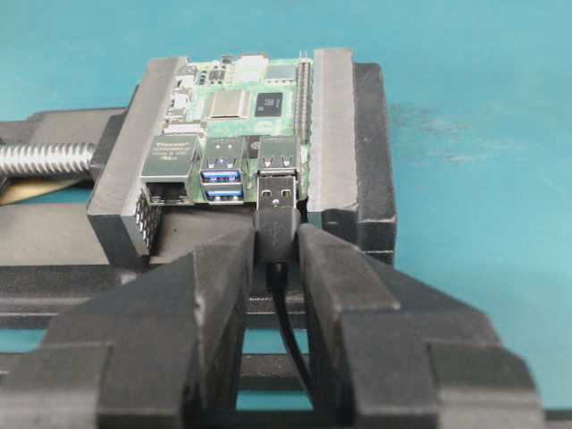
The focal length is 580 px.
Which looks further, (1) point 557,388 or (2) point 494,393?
(1) point 557,388

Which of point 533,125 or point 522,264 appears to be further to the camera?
point 533,125

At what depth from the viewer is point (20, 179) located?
284 mm

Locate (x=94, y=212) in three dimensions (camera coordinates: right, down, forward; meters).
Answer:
(-0.063, -0.003, 0.194)

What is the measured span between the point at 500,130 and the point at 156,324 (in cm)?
25.6

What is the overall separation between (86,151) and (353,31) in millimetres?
212

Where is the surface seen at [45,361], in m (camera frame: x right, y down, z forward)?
(-0.029, 0.017, 0.072)

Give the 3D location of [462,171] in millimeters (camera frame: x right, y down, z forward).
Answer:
(85, -24, 275)

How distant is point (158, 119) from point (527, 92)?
0.667 ft

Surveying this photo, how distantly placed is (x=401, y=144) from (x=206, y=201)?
0.439 feet

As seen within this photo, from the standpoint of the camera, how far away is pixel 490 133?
293mm

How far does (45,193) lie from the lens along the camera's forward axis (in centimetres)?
28.9

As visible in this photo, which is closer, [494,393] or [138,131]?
[494,393]

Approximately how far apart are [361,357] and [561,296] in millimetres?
175

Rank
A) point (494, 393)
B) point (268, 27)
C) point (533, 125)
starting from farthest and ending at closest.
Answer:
1. point (268, 27)
2. point (533, 125)
3. point (494, 393)

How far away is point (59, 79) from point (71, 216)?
0.572ft

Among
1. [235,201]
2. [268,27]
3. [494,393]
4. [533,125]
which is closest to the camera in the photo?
[494,393]

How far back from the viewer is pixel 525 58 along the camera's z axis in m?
0.339

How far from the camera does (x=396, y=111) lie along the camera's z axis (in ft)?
1.028

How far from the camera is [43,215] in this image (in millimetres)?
235

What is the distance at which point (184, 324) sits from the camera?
0.080 m

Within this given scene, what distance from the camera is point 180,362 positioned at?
72 millimetres

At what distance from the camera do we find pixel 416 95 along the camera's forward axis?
32.2 centimetres
